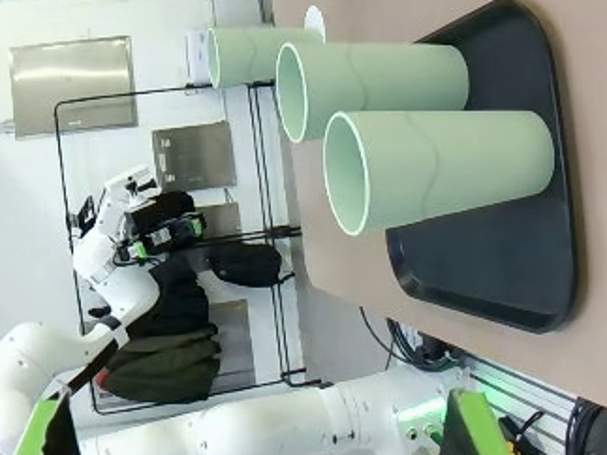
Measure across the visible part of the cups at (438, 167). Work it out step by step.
Actual size ≈ 7.4 cm
Endpoints: (438, 111), (438, 217)
Size in the image = 217 − 111 = 106 px
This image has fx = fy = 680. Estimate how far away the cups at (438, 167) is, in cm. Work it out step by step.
Distance from the camera = focal length × actual size / size in the image = 680 × 7.4 / 106 = 47.5 cm
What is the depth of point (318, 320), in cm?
406.6
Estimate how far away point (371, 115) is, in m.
0.451
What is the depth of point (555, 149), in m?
0.467
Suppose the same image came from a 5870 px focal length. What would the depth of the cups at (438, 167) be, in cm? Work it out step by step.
Distance from the camera = focal length × actual size / size in the image = 5870 × 7.4 / 106 = 409.8 cm
